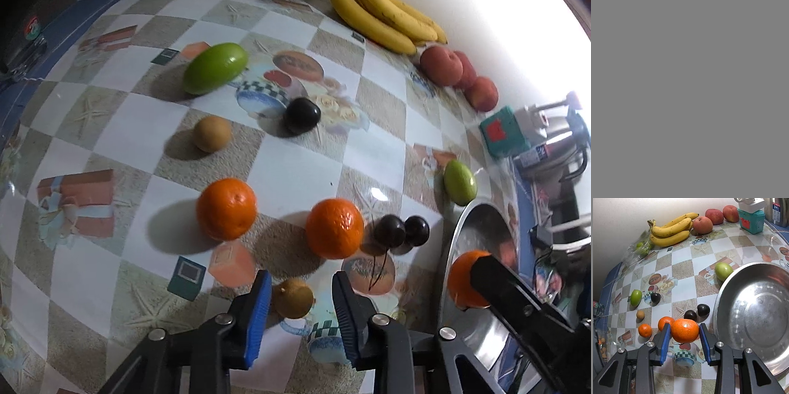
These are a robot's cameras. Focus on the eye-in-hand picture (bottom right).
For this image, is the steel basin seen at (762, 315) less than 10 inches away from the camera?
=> Yes.
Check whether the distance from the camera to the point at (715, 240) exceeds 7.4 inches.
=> Yes.
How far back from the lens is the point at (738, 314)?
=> 7.1 inches.
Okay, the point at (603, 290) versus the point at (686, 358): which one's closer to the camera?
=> The point at (686, 358).
